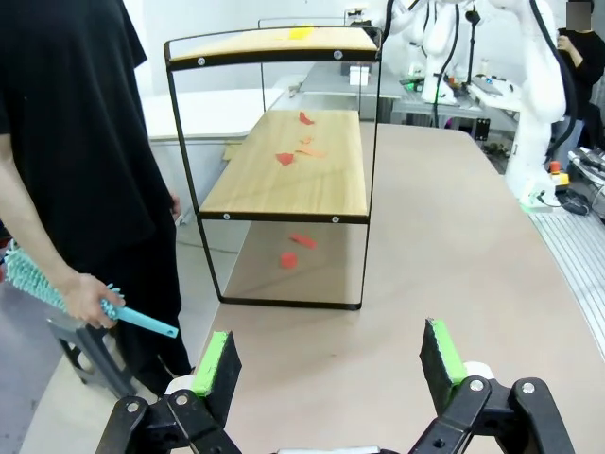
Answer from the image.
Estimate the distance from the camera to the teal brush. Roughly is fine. Its depth is about 49 centimetres.
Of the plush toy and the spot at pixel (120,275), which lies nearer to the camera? This photo doesn't show any plush toy.
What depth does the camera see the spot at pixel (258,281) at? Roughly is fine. Maybe 53 centimetres.
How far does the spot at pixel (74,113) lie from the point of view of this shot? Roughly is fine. 46 centimetres or so.
